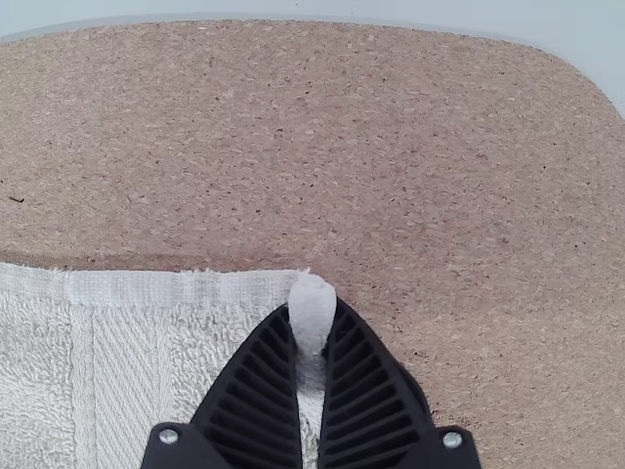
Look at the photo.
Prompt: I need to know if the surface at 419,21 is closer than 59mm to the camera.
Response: no

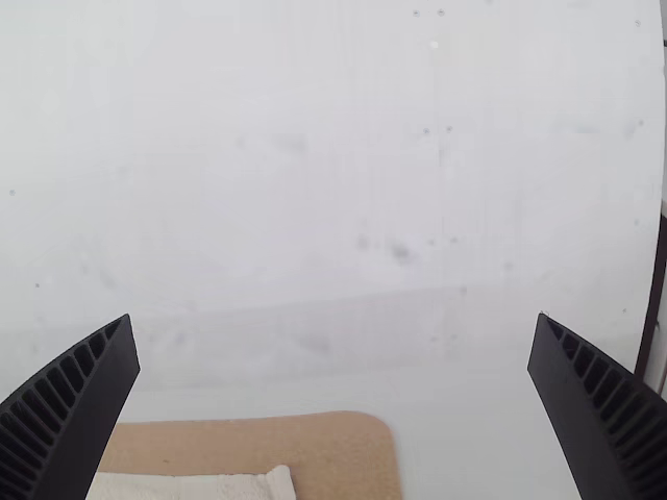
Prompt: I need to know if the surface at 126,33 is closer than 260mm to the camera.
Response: no

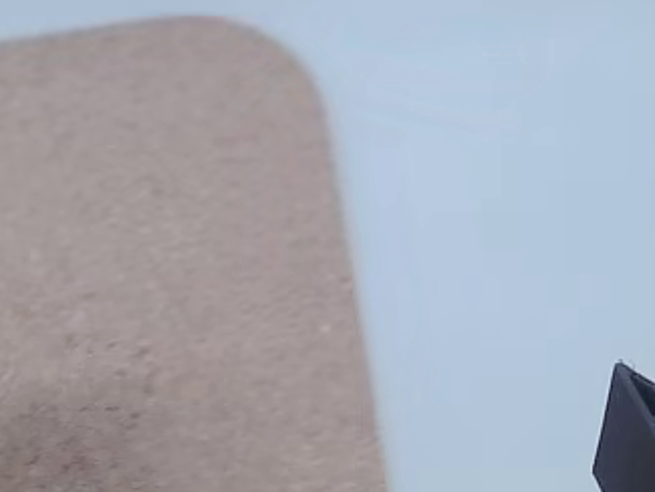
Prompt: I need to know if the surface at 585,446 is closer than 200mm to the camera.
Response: no

